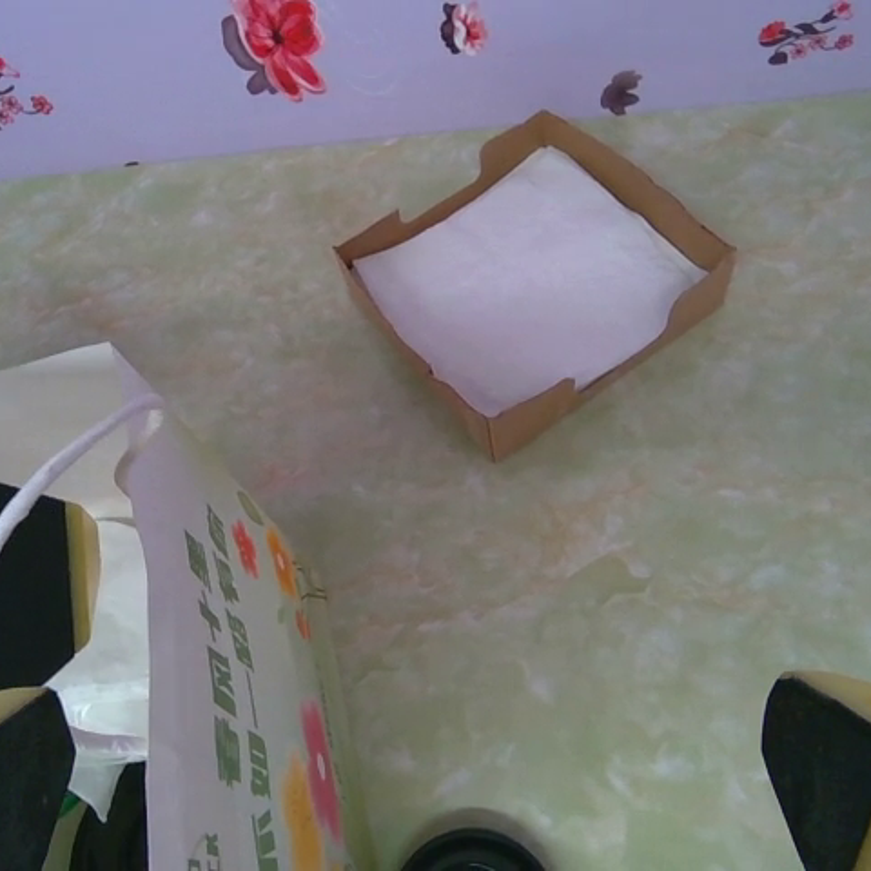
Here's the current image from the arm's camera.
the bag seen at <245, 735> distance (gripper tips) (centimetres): 16.7
